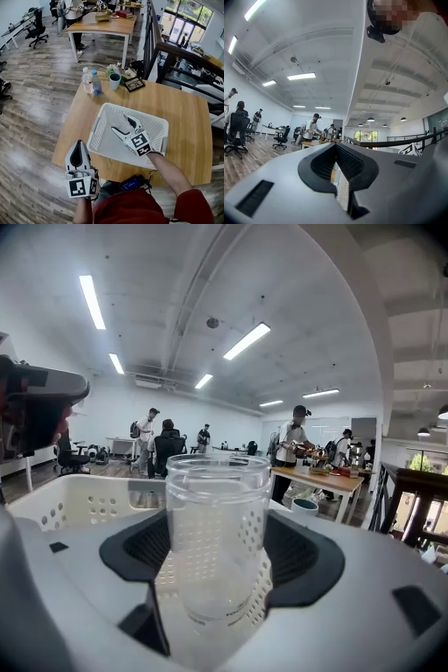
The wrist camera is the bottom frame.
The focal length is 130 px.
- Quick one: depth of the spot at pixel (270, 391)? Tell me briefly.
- Close to 5.79 meters.
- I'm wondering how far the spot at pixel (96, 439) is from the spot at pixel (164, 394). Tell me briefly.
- About 3.22 meters apart.
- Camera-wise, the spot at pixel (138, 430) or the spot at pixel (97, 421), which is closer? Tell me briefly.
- It looks like the spot at pixel (138, 430) is nearer.
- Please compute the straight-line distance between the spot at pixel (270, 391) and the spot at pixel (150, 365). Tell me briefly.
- 5.08 meters or so.
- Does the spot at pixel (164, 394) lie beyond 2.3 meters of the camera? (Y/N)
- Y
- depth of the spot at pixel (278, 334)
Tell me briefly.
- 2.40 meters from the camera.
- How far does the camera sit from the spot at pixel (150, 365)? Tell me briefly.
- Maybe 3.55 meters.
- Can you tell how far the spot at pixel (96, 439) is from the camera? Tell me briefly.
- 3.75 meters or so.
